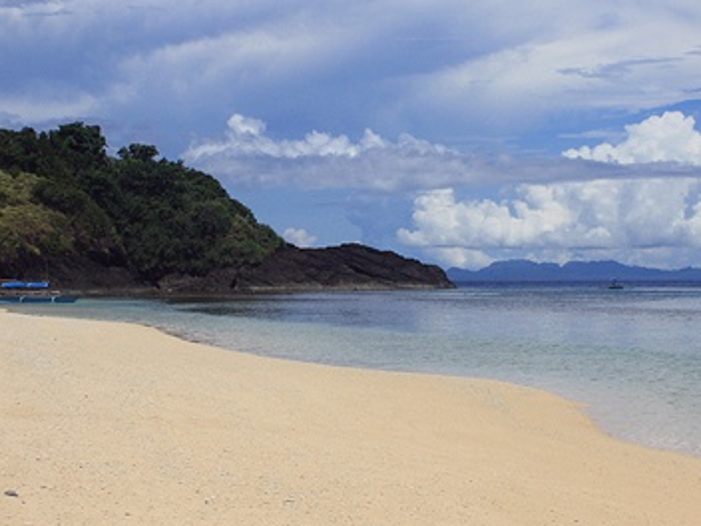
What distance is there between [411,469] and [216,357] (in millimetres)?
12426

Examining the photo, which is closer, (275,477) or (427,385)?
(275,477)

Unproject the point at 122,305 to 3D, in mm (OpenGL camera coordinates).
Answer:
(-15785, -2953, -62610)

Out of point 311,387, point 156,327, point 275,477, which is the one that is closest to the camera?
point 275,477

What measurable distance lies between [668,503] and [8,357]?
11.2 metres

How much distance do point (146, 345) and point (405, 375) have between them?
7.01 metres

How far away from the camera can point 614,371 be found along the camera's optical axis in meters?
22.9

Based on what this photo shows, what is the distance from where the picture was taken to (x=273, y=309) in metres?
59.4

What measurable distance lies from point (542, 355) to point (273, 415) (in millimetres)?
16677

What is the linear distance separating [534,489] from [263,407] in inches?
198

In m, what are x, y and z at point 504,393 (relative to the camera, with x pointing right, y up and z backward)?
(3.10, -2.61, -17.84)

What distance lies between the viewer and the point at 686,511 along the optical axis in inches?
350

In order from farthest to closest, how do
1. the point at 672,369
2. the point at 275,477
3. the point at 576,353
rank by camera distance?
the point at 576,353 > the point at 672,369 > the point at 275,477

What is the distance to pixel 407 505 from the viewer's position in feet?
25.9

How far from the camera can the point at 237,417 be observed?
38.8 ft

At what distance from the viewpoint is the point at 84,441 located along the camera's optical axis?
9100 millimetres

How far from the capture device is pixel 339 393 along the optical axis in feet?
51.9

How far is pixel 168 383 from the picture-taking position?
47.5 feet

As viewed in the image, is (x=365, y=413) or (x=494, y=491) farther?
(x=365, y=413)

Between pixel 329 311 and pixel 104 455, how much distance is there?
4990 centimetres

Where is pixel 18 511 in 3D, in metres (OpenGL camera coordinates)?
(-2.41, -1.80, -6.64)

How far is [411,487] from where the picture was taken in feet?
28.0

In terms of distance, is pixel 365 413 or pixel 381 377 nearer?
pixel 365 413
